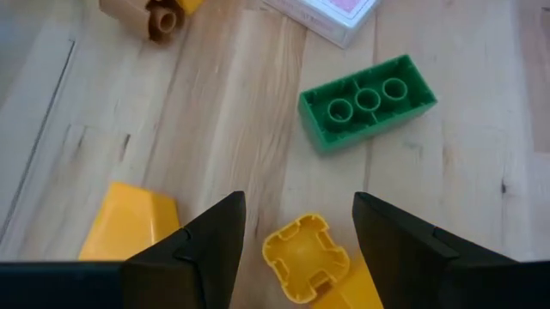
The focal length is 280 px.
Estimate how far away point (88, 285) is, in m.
0.035
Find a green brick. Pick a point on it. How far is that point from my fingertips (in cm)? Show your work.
Where the fingertips would meet: pixel (302, 205), depth: about 11.0 cm
Green brick: pixel (350, 108), depth: about 14.2 cm
Forward = object depth - fingertip depth = 14.2 - 11.0 = 3.2 cm
Right of the fingertips: about 2.7 cm
Down from the fingertips: about -4.4 cm
Straight-line distance = sqrt(forward^2 + right^2 + down^2) = sqrt(3.2^2 + 2.7^2 + (-4.4)^2) = 6.1 cm
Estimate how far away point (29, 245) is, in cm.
14.4
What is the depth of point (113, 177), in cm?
15.4
